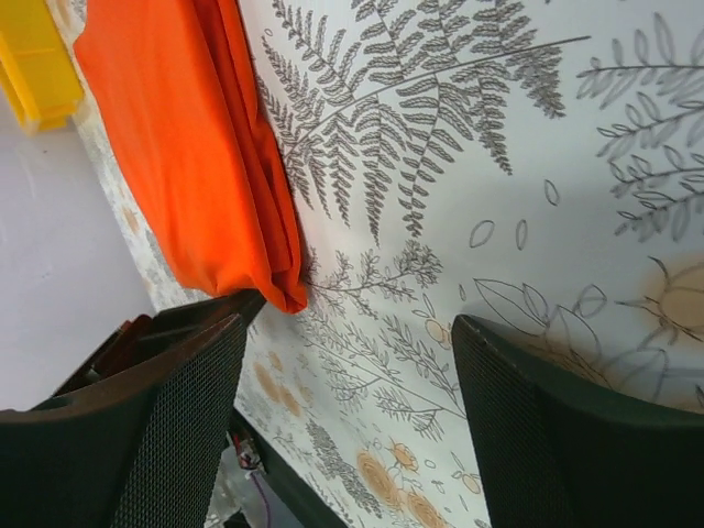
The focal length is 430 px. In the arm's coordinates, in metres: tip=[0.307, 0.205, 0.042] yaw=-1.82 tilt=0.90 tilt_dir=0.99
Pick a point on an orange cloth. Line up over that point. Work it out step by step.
Orange cloth: at (165, 63)
Spot straight below the gripper: (410, 289)
Error right in the picture ~ -0.133 m
Error up in the picture ~ 0.066 m
Picture right, in the arm's axes = (cos(yaw), sin(yaw)) = (cos(-1.82), sin(-1.82)) = (-0.247, -0.969)
Picture up, in the arm's axes = (-sin(yaw), cos(yaw)) = (0.969, -0.247)
Move = error right * picture right + error up * picture up = -0.133 * (-0.247, -0.969) + 0.066 * (0.969, -0.247) = (0.097, 0.113) m
New position = tip + move = (0.307, 0.205) + (0.097, 0.113) = (0.404, 0.318) m
Distance to move = sqrt(0.097**2 + 0.113**2) = 0.149 m
Lined up before the move (within 0.02 m)? 0.149 >= 0.02, so no
